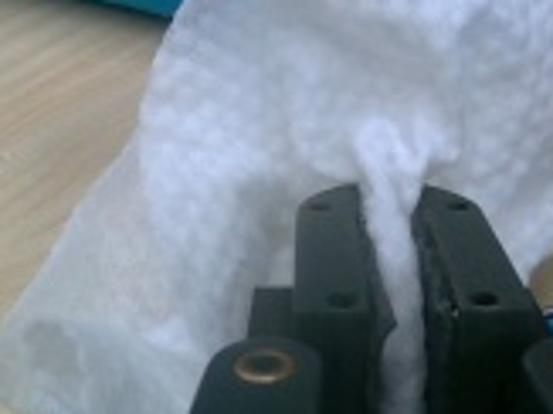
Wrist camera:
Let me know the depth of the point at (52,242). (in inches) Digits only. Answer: 5.6
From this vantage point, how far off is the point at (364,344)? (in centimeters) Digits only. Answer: 6.7
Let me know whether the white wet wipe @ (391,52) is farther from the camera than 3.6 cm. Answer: yes
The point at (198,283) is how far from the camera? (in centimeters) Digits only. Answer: 9.3
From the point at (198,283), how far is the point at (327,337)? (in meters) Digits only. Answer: 0.030
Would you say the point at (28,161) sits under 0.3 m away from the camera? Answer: yes
